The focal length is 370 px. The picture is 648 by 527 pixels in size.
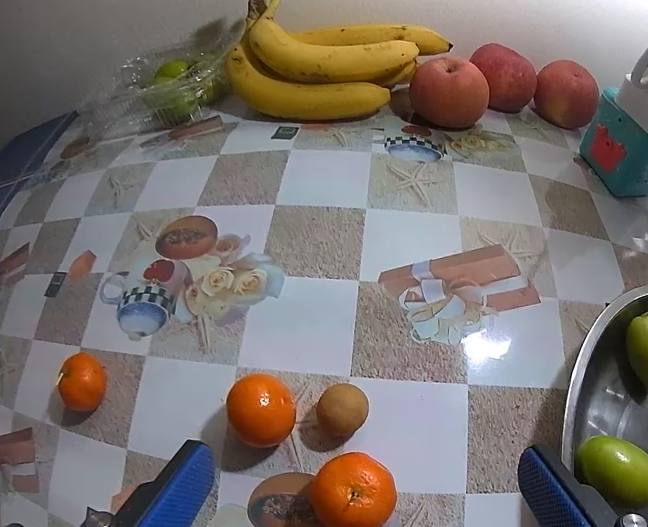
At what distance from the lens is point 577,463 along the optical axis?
0.140 metres

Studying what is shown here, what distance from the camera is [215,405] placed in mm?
193

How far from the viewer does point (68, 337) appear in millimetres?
231

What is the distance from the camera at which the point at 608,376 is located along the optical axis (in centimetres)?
17.3

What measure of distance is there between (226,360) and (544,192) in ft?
0.898

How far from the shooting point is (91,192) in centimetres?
32.0

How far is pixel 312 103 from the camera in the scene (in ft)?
1.035

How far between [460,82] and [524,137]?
0.299 ft

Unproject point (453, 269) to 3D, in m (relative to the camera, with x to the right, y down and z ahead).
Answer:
(0.084, 0.002, 0.228)

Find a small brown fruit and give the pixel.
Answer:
(343,411)

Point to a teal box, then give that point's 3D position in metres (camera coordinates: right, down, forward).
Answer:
(632,154), at (0.257, -0.113, 0.225)

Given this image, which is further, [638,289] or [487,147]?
[487,147]

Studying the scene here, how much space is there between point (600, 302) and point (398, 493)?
0.190 metres

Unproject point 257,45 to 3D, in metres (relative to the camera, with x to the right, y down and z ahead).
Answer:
(-0.069, -0.215, 0.310)

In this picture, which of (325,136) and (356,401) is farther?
(325,136)

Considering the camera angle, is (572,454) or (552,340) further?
(552,340)

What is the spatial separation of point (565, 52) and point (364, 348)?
42.5cm

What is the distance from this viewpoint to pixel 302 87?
1.036 ft

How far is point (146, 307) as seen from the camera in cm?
23.6
